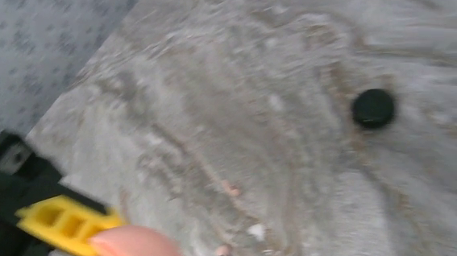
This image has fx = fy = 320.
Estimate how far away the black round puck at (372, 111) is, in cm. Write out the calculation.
True size ~ 4.8 cm
Opposite edges: (370, 89), (375, 129)
Size in pixels = sqrt((375 - 370)**2 + (129 - 89)**2) = 40 px
Depth = focal length * true size / size in pixels = 320 * 4.8 / 40 = 38.4 cm
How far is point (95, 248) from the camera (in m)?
0.133
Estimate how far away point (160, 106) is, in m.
0.524
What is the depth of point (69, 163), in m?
0.563
